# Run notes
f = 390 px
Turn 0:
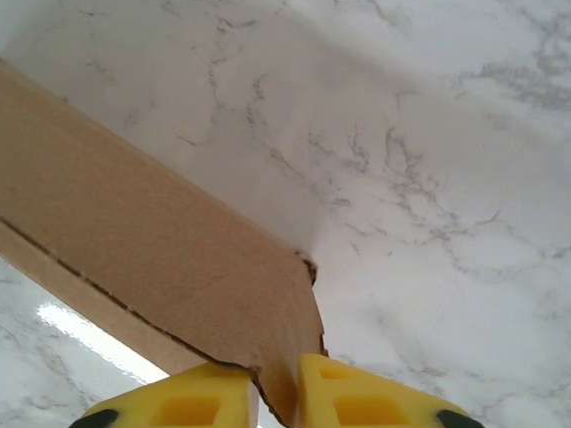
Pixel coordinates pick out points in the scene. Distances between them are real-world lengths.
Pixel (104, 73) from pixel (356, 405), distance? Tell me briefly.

About 303 mm, straight-line.

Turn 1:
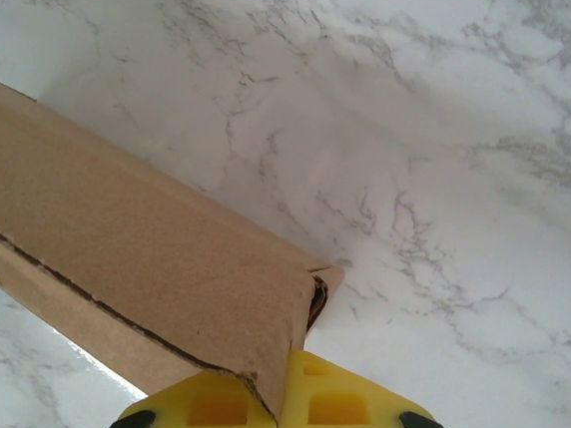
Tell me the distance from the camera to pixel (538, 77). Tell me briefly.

Approximately 279 mm.

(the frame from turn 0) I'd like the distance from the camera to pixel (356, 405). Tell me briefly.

Depth: 71 mm.

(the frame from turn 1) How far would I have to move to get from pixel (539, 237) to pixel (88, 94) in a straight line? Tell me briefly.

I'd say 352 mm.

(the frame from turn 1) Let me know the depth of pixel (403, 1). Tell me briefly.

That's 299 mm.

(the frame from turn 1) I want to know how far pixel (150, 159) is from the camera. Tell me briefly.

I'd estimate 300 mm.

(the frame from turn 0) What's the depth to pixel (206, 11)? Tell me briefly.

It's roughly 292 mm from the lens.

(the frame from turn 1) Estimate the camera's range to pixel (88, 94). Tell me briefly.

That's 315 mm.

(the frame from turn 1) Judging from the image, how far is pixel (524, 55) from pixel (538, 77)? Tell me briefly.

approx 19 mm

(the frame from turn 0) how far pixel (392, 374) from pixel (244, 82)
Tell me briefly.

That's roughly 231 mm.

